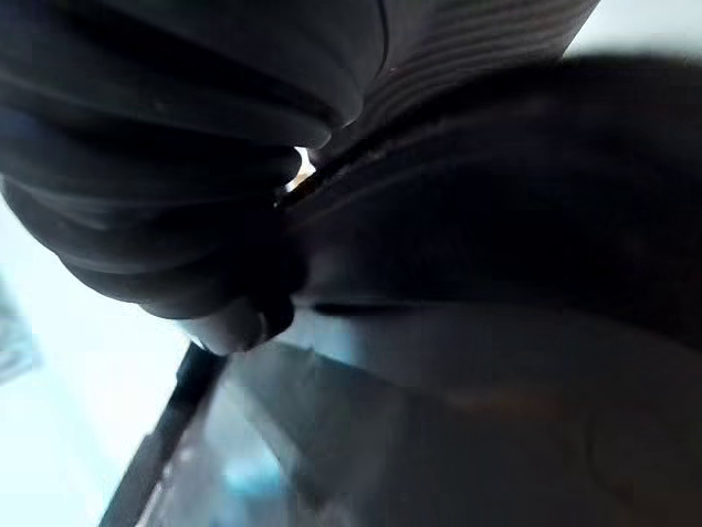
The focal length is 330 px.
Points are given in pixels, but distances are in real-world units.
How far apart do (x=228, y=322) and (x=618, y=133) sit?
88 millimetres

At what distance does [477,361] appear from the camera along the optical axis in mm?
64

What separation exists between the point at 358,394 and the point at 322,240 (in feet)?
0.131

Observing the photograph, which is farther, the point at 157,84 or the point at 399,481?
the point at 399,481

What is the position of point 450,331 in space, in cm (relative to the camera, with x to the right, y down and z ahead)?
(2.1, 1.5, 7.0)

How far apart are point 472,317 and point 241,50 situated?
0.061m

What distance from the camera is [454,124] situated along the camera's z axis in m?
0.066

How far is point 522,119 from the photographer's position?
2.41 inches

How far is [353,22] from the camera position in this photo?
0.056 metres

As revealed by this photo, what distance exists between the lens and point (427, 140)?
6.9cm

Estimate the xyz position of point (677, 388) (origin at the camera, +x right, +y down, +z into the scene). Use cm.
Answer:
(4.8, 1.8, 4.9)

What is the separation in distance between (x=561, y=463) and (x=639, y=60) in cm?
6.7

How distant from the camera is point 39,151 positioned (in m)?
0.046

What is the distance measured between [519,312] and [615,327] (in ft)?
0.047

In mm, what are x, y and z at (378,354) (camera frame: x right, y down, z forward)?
(7, 22, 81)

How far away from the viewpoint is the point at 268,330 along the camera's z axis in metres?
0.094

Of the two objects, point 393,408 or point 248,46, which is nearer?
point 248,46

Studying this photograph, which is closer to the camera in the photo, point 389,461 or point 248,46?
point 248,46

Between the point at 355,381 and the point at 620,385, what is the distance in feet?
0.177

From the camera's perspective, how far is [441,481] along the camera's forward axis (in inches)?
2.34

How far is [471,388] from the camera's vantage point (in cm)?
6.2
